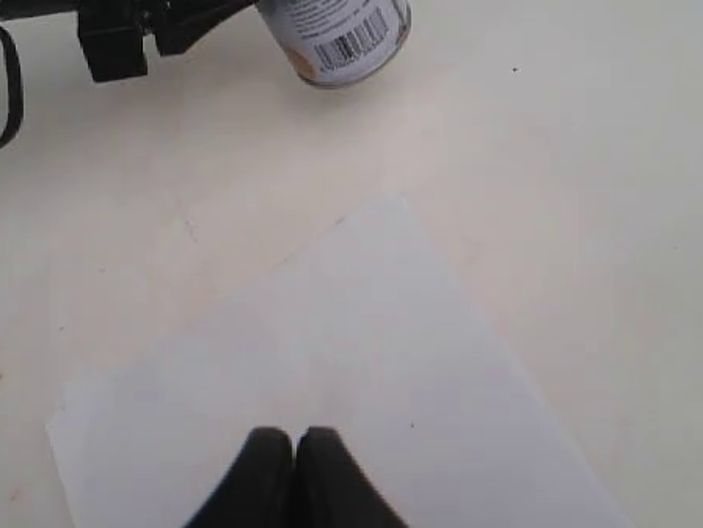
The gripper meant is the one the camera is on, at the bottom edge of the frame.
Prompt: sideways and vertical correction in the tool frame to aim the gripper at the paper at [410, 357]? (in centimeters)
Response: right: 6.1 cm / down: 7.6 cm

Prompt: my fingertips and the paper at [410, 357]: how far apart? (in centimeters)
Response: 25.1 cm

